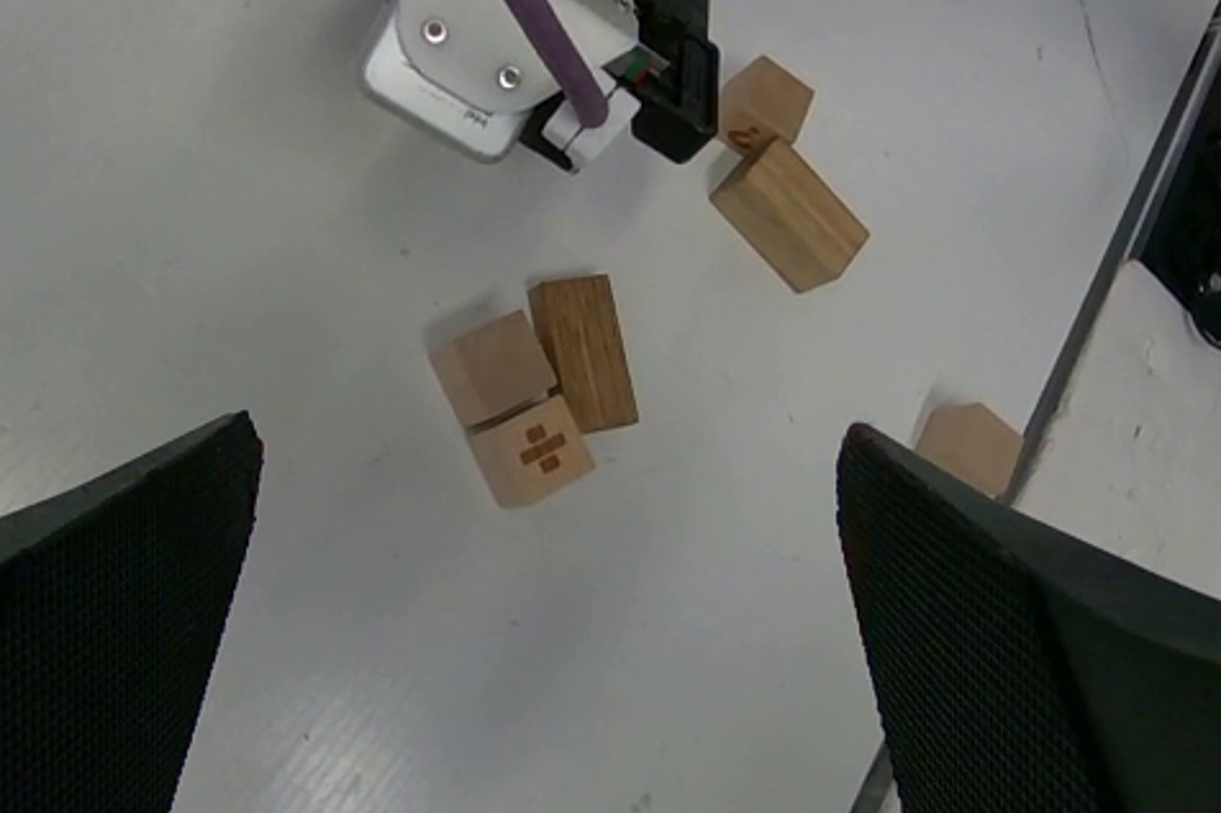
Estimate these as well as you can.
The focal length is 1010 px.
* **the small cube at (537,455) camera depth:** 0.352 meters
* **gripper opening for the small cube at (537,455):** 0.038 meters
